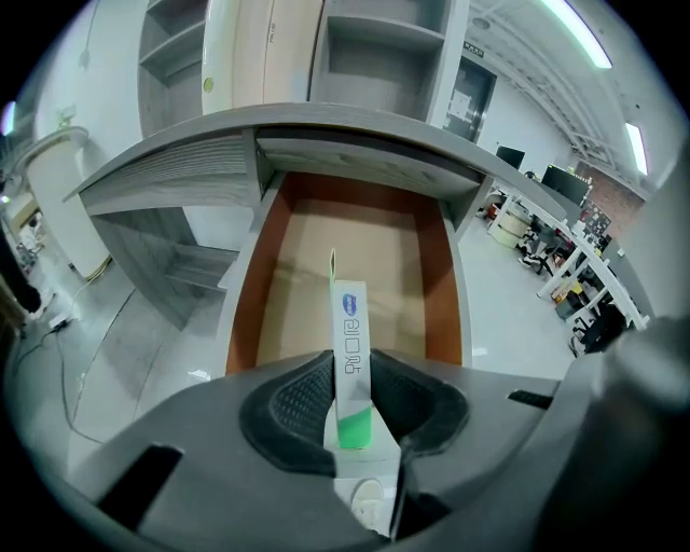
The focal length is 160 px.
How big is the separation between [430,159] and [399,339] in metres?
0.17

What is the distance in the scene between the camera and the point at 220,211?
475 millimetres

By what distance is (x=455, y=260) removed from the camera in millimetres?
138

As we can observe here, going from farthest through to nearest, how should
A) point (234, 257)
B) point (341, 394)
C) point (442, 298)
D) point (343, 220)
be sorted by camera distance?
point (234, 257)
point (343, 220)
point (442, 298)
point (341, 394)

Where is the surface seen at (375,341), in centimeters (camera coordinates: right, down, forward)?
(3.0, 7.0, 15.9)

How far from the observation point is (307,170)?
15.5 cm

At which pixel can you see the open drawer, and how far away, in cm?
(243, 314), 11.6 cm

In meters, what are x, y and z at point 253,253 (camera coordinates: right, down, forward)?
(-0.078, -0.016, 0.125)

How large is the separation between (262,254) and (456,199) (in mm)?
210

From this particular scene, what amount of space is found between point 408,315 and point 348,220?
14.1 centimetres

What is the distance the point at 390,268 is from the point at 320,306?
92 millimetres

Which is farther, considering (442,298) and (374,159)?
(442,298)

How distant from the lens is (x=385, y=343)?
0.16 metres

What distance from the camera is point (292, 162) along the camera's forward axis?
0.14 metres

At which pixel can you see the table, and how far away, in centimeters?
[356, 135], 10.8 centimeters

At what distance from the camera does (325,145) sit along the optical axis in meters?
0.11

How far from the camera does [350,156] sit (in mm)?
123

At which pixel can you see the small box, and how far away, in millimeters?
(350, 325), 107 millimeters

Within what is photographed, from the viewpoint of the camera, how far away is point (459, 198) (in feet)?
0.48

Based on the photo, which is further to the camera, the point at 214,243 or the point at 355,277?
the point at 214,243
